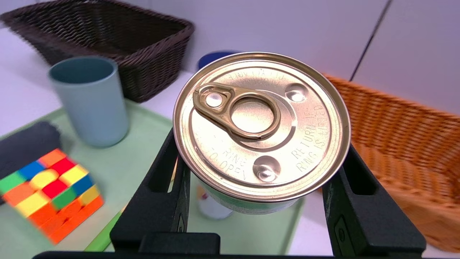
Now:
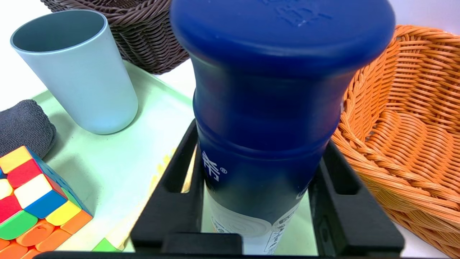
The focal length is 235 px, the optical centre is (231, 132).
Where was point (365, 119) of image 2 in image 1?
hidden
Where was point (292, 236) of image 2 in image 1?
hidden
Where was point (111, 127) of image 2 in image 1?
[109, 141]
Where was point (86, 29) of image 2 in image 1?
[95, 69]
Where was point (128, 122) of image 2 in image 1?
[119, 139]
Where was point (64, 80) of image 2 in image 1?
[85, 104]
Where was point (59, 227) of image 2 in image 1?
[84, 206]
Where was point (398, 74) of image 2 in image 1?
hidden
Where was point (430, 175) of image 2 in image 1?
hidden
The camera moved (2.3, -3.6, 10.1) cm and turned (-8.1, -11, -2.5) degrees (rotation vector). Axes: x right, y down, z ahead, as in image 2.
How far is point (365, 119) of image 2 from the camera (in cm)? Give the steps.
Same point in image 1: hidden, so can't triangulate
Estimated depth: about 23.3 cm
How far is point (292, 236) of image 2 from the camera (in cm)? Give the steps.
Same point in image 1: hidden, so can't triangulate
Estimated depth: about 19.8 cm
